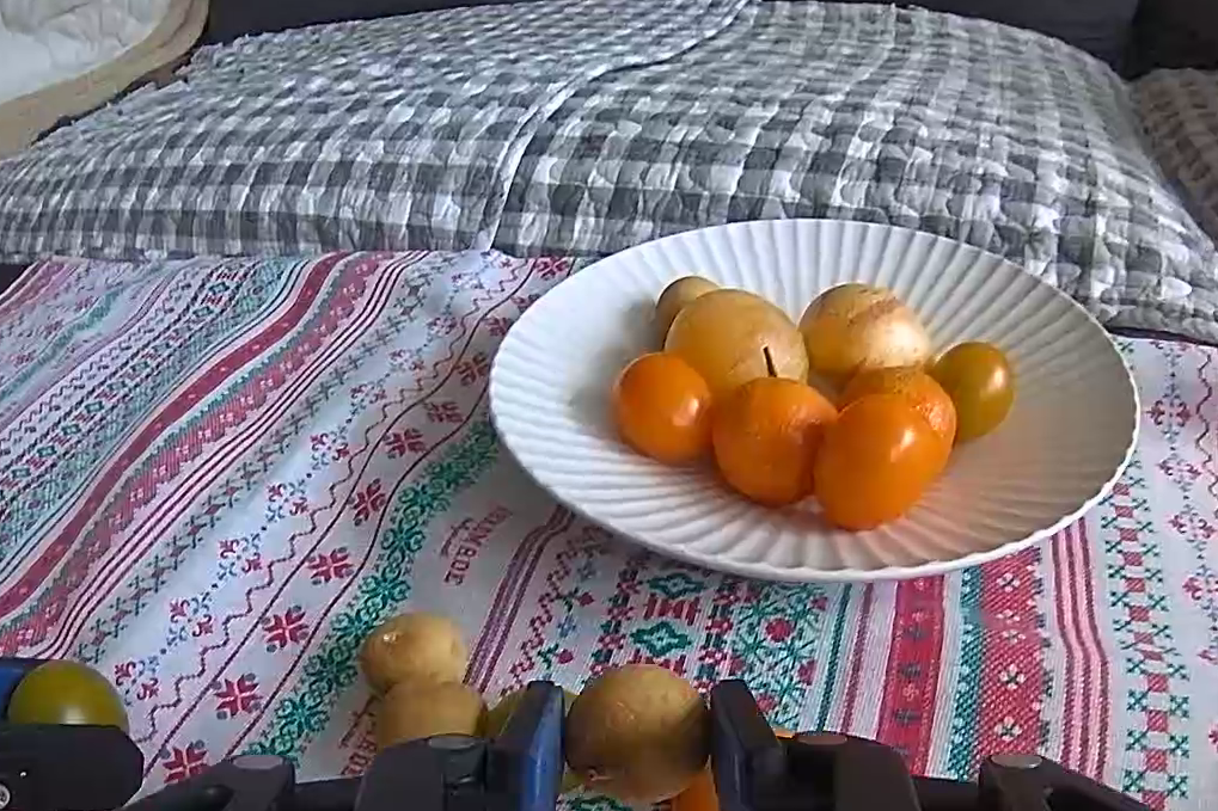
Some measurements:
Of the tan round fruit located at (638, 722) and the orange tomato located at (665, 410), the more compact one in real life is the tan round fruit.
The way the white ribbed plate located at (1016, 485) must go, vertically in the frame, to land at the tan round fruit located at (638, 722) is down.
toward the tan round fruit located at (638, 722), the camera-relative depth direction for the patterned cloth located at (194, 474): closer
